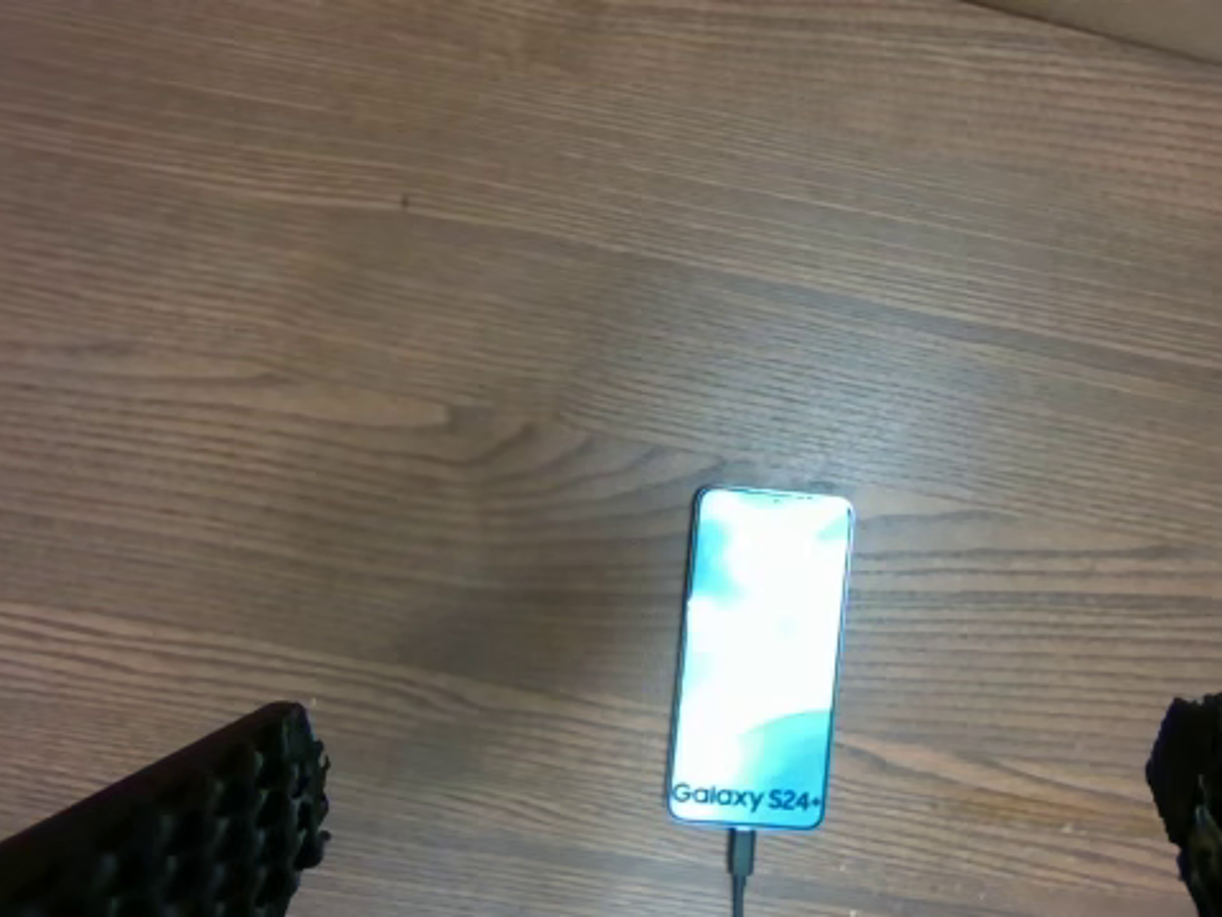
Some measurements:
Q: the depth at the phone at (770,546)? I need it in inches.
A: 15.5 in
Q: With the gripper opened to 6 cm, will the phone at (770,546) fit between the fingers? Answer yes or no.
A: no
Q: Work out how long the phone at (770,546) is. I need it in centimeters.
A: 15.6 cm
